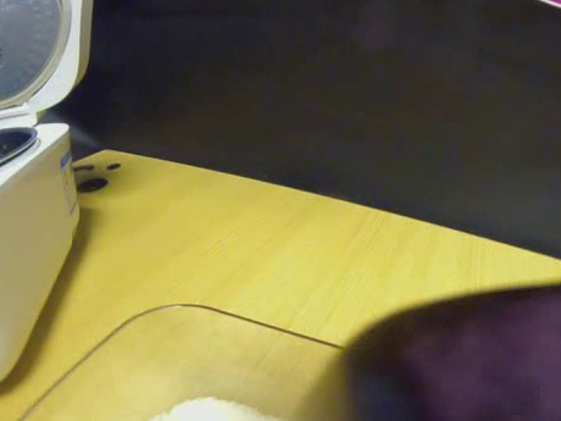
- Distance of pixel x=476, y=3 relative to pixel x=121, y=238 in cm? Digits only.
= 46.9
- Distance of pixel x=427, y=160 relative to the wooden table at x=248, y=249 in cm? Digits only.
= 23.6
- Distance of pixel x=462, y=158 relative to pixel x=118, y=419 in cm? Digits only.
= 43.7
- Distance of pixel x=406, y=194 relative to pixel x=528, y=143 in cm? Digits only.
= 17.4
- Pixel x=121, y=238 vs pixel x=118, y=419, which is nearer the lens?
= pixel x=118, y=419
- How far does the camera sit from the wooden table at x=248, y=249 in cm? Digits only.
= 42.0
